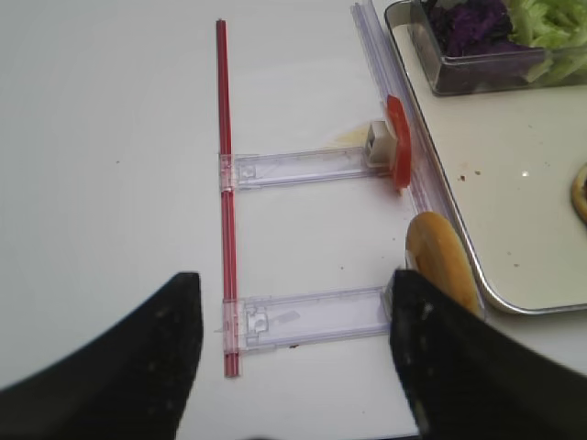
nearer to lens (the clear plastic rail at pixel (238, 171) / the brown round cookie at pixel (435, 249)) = The brown round cookie.
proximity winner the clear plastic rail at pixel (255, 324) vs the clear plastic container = The clear plastic rail.
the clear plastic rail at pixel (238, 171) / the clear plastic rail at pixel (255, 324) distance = 14.4 cm.
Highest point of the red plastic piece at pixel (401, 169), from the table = 5.7 cm.
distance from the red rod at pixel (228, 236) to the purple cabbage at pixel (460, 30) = 31.7 cm.
